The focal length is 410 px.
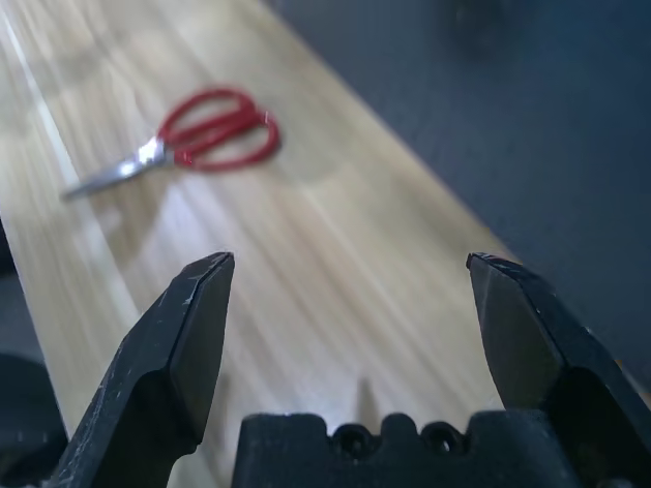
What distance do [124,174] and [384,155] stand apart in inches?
7.85

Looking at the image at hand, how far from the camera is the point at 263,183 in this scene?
12.03 inches

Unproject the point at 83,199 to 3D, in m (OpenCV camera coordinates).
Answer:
(-0.169, -0.031, 0.281)

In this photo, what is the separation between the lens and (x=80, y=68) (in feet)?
1.16

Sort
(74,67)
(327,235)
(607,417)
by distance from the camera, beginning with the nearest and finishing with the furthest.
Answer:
(607,417) → (327,235) → (74,67)

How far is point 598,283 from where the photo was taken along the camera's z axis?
244 millimetres

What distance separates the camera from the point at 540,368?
0.280ft

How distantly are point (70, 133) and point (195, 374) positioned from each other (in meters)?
0.30

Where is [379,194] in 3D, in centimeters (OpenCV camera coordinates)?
(4.1, -3.7, 31.0)

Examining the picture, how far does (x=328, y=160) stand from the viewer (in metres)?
0.32

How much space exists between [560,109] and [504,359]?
0.17 metres

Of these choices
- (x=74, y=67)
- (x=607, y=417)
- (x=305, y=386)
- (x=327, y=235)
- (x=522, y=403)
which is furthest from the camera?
(x=74, y=67)

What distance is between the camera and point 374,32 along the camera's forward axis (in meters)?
0.32

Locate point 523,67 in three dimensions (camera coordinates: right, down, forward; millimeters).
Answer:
(110, -98, 227)

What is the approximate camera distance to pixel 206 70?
14.56 inches

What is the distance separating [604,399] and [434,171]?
0.27 metres

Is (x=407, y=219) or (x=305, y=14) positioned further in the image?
(x=305, y=14)

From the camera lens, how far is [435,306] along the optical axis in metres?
0.26

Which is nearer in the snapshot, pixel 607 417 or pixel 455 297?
pixel 607 417

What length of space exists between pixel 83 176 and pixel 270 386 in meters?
0.20

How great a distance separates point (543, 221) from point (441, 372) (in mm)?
115

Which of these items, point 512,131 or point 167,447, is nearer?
point 167,447

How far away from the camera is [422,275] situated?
0.901 ft
